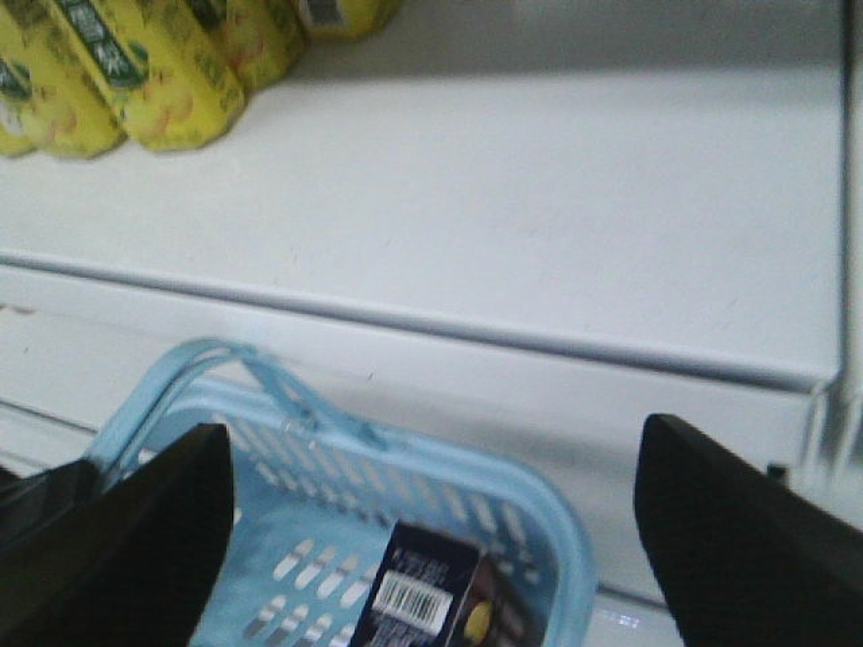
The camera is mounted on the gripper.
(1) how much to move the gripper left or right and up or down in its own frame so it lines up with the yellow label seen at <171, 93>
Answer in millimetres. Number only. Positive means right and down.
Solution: -137, -48
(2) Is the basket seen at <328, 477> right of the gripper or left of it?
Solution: left
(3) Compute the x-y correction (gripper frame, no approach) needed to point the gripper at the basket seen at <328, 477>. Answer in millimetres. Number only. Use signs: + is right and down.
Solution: -63, 178
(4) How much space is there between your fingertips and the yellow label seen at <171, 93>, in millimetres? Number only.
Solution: 308
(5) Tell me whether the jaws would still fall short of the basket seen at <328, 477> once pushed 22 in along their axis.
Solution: no
